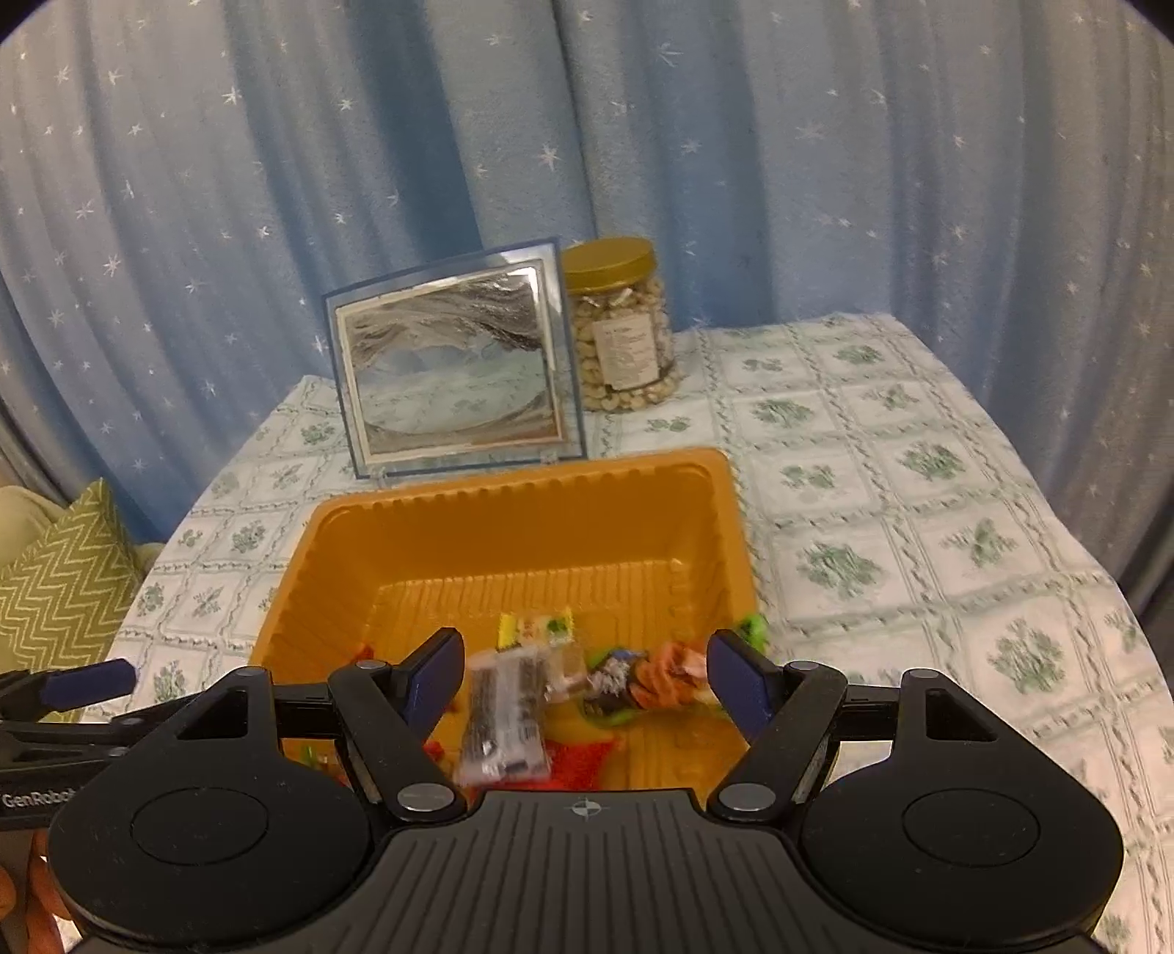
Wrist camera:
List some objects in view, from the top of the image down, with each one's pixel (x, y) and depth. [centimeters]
- plastic jar with yellow lid: [621, 327], 43.6 cm
- framed mirror: [464, 361], 41.8 cm
- orange plastic bin: [644, 552], 33.7 cm
- clear plastic packet: [502, 740], 23.4 cm

